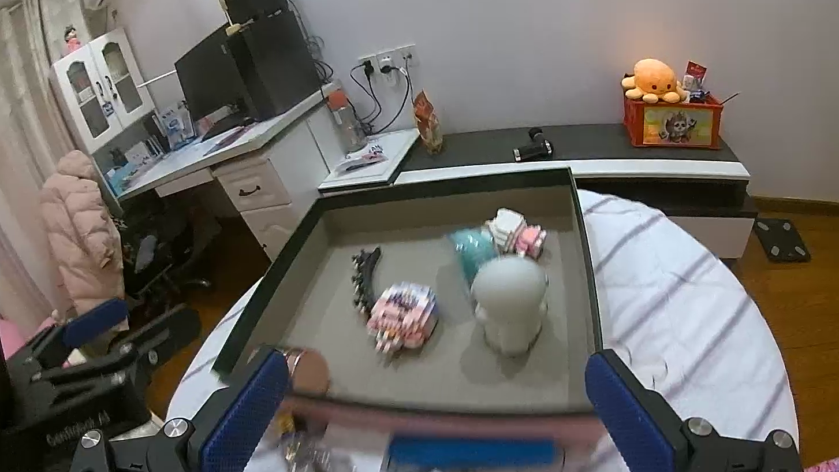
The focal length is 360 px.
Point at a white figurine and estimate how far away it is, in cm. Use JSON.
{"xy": [510, 287], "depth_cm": 21.8}
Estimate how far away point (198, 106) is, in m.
1.38
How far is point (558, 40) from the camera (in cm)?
101.6
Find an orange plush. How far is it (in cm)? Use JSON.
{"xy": [654, 81], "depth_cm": 83.0}
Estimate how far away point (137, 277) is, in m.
1.38
